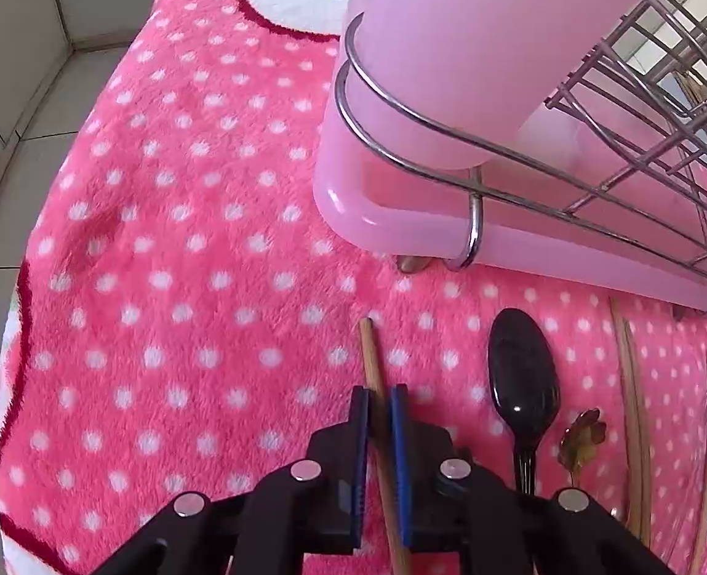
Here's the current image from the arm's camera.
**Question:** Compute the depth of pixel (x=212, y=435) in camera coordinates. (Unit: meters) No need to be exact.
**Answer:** 0.11 meters

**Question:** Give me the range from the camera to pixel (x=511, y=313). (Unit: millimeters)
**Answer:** 147 millimeters

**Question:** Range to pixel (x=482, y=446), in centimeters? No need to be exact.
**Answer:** 13 centimeters

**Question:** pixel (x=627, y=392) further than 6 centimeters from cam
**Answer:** yes

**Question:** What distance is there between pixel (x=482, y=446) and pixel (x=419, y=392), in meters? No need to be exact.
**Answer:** 0.03 meters

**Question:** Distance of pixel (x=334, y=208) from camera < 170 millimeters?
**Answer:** yes

